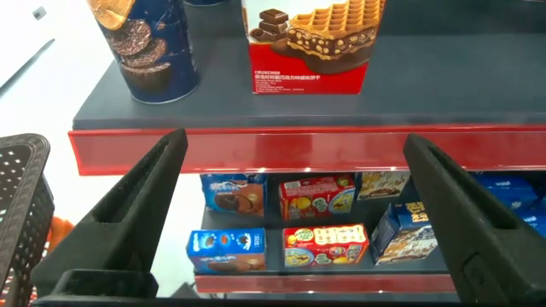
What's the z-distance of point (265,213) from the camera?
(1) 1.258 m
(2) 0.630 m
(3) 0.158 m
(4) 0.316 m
(2) 0.630 m

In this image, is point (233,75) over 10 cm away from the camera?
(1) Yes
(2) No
(1) Yes

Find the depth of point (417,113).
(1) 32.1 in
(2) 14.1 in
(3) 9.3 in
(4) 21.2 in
(3) 9.3 in

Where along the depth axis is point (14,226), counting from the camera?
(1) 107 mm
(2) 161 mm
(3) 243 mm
(3) 243 mm

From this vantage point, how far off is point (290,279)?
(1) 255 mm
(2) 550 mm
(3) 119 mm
(2) 550 mm

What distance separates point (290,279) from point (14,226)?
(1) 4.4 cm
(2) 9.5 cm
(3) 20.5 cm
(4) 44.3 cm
(4) 44.3 cm

